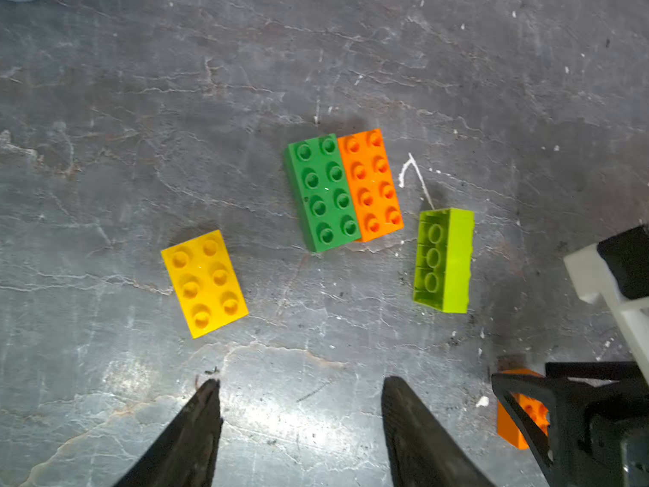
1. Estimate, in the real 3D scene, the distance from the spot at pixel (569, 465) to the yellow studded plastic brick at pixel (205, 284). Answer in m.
Somewhere around 0.223 m.
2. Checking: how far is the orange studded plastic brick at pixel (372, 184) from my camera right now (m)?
The orange studded plastic brick at pixel (372, 184) sits about 0.187 m away.
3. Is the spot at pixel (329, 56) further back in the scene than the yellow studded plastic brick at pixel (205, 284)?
yes
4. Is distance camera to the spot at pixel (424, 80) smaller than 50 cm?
yes
